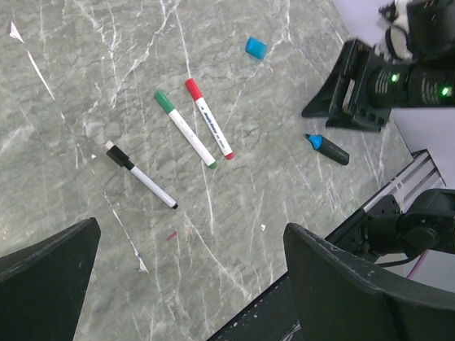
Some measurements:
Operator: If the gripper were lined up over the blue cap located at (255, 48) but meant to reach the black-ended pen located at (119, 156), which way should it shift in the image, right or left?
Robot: Left.
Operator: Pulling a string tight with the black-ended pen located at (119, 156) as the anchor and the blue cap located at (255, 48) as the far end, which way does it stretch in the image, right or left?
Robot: Right.
